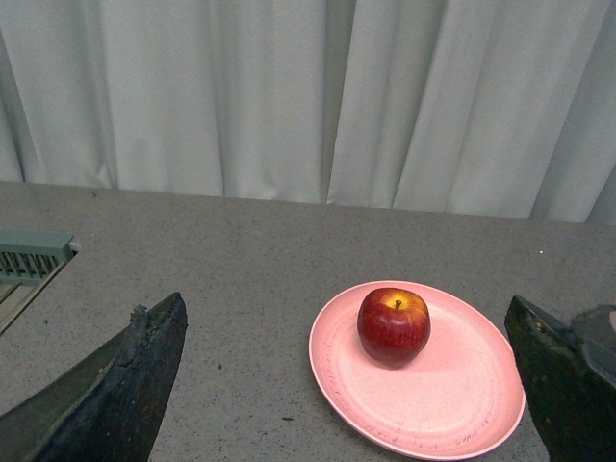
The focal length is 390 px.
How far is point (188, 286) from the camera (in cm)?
53.0
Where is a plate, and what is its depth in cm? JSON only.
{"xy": [452, 404], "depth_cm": 38.9}
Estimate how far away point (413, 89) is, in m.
0.625
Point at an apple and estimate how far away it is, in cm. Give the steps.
Position in the image: (395, 327)
Opposite edges: (381, 362), (405, 289)
Span in pixels = sqrt((405 - 381)**2 + (362 - 289)**2) = 77 px
True span ~ 8.3 cm
Distance = focal length * true span / span in pixels = 390 * 8.3 / 77 = 42.0 cm
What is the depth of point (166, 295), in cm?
51.3
